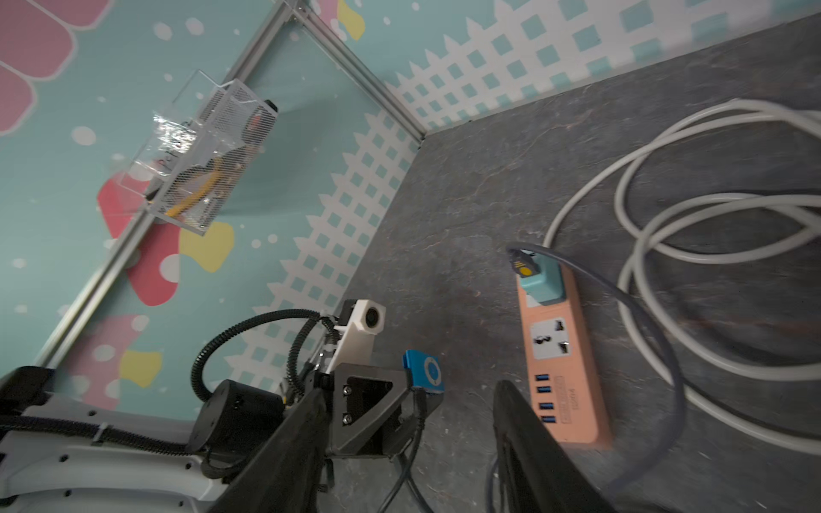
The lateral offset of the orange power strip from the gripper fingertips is 14 cm right.
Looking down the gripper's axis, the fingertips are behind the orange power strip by 11 cm.
